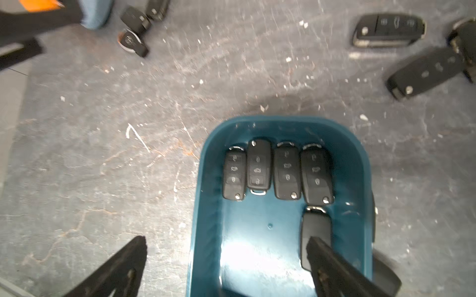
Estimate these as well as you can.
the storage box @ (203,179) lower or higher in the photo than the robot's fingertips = higher
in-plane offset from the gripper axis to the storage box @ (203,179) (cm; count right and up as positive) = [-3, -3]
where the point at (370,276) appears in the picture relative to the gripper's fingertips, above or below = below
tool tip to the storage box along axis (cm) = 10
